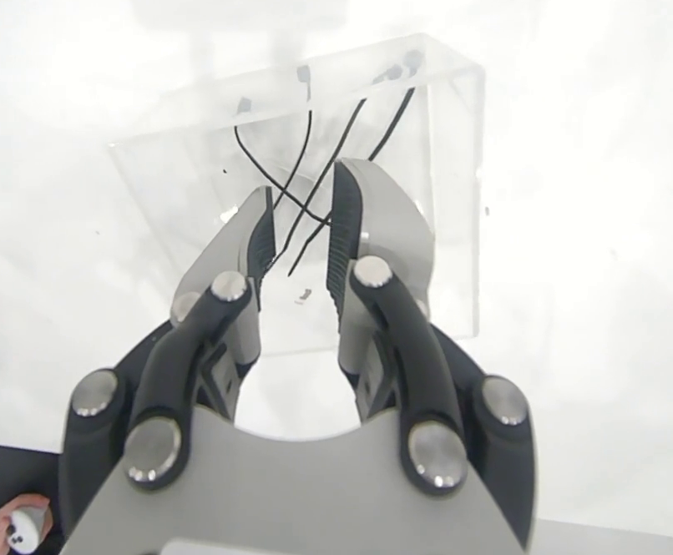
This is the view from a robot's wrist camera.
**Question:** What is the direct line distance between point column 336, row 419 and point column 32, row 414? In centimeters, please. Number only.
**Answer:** 20.1

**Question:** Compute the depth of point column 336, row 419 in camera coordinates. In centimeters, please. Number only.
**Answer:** 25.9

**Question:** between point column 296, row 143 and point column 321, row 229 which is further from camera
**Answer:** point column 321, row 229

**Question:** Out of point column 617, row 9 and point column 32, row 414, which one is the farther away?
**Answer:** point column 32, row 414

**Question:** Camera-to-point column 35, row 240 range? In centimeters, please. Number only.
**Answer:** 15.5

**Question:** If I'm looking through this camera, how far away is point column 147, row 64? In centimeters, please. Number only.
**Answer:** 10.4

